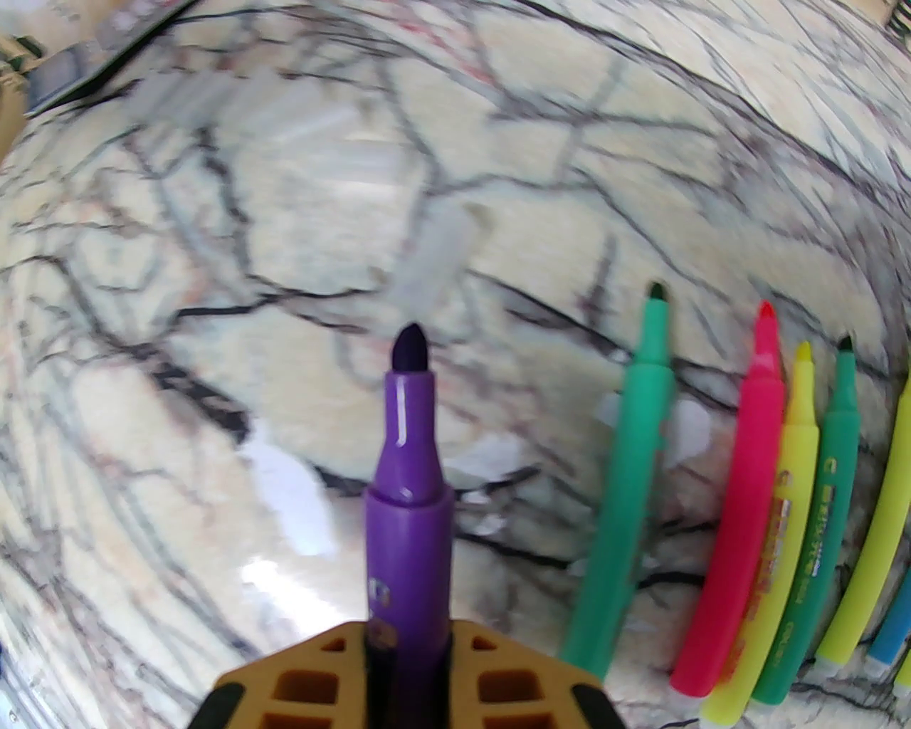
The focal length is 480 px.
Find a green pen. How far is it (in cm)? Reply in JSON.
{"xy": [608, 586], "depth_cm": 10.6}
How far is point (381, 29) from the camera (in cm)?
18.5
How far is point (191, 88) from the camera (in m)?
0.214
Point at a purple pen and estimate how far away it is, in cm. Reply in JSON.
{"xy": [409, 500], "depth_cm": 6.9}
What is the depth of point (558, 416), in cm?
13.1
